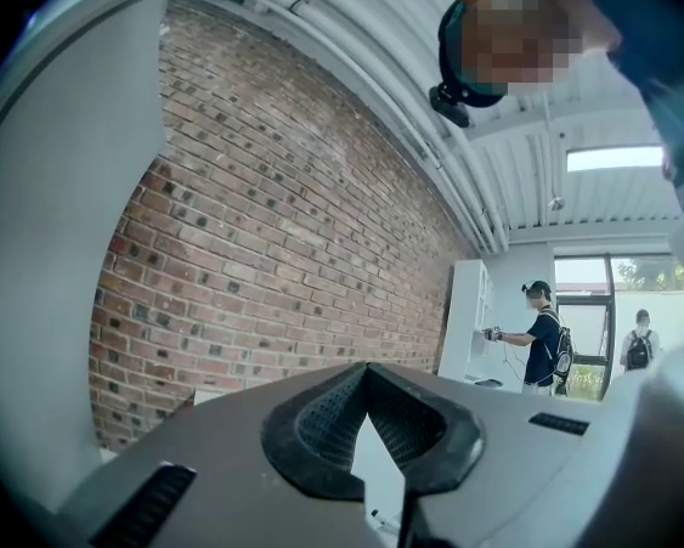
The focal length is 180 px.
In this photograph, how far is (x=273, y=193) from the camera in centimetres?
69.4

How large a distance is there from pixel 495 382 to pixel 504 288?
143.0cm

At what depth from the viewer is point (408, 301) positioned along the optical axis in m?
1.216

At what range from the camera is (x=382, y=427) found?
8.7cm

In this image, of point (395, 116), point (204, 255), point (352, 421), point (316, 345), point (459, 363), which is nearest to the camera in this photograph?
point (352, 421)

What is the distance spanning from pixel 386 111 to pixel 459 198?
42.61 inches

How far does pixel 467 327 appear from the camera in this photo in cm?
132.8

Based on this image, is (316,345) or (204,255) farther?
(316,345)

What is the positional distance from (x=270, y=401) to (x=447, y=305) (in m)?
1.907

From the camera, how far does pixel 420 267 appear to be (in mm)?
1318

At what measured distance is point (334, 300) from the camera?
0.858 metres

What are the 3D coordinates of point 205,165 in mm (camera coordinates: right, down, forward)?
(-498, -387, 536)

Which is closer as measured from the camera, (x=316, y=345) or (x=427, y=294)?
(x=316, y=345)

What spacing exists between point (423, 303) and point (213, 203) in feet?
4.654

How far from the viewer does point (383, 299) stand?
1058mm

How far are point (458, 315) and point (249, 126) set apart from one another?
191.1 cm

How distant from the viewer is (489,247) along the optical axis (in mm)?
2184

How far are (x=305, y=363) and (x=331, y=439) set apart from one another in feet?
2.526

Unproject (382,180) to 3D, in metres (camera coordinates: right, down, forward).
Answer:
(0.246, -0.599, 1.075)

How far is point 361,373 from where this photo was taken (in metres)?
0.100

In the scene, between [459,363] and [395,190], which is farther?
[459,363]

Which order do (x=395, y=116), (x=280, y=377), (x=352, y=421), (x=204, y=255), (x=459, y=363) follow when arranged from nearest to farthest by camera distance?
(x=352, y=421)
(x=204, y=255)
(x=280, y=377)
(x=395, y=116)
(x=459, y=363)

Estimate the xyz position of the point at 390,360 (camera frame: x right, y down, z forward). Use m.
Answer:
(0.307, 0.562, 1.092)
